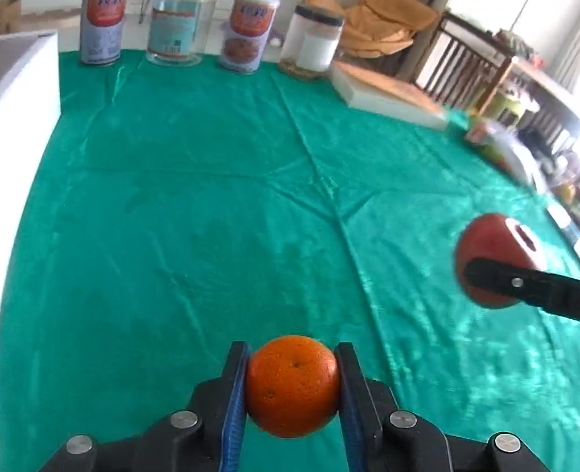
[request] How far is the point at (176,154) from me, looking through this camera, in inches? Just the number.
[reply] 12.5
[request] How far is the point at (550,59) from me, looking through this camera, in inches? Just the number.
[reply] 94.3
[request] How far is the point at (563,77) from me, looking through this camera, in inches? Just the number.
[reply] 91.5
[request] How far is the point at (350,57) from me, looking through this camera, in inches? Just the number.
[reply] 77.2
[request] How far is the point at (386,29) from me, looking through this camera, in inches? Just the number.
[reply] 67.7
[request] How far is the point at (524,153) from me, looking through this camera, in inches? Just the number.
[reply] 22.9
